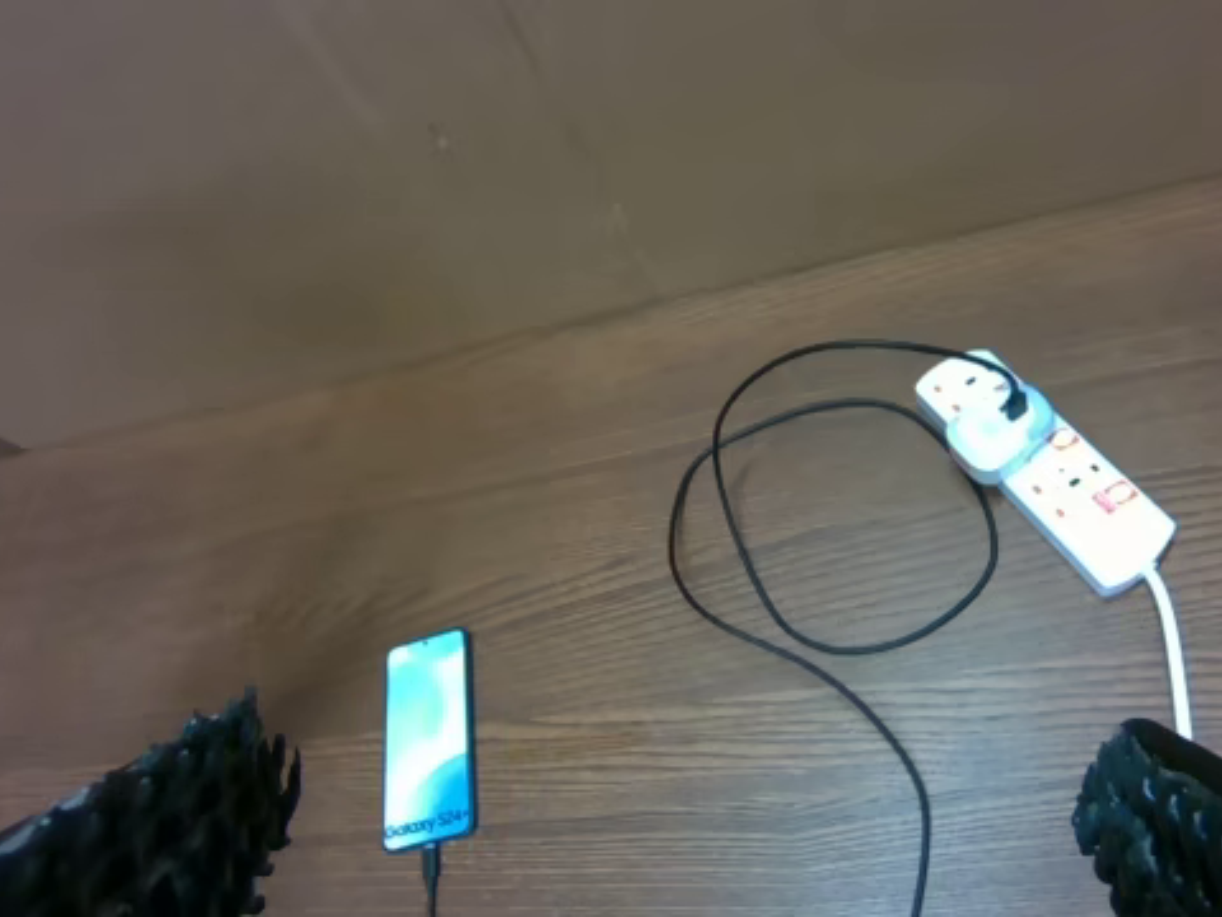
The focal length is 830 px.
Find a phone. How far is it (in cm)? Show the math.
Position in the image: (426, 701)
Edges: (430, 638), (430, 841)
Apparent size = 841 - 638 = 203 px
Actual size ≈ 15.4 cm
Depth = focal length · actual size / apparent size = 830 · 15.4 / 203 = 63.0 cm
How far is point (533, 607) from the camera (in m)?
0.673
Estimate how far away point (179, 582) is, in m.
0.804
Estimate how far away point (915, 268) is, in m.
0.721
